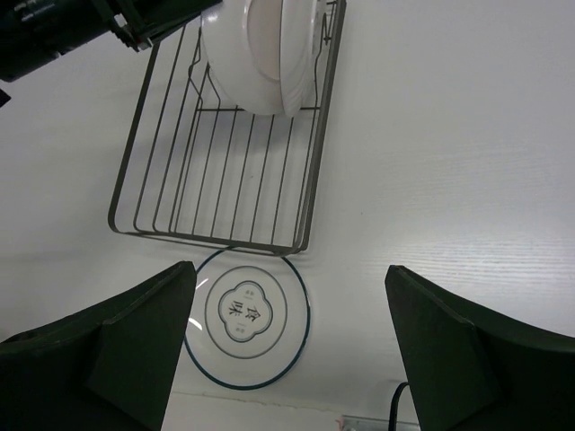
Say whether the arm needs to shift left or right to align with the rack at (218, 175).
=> Left, that's it.
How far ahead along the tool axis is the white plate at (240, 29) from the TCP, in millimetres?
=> Around 288 mm forward.
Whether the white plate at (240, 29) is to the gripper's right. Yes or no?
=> No.
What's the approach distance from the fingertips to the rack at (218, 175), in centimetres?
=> The rack at (218, 175) is 31.4 cm ahead.
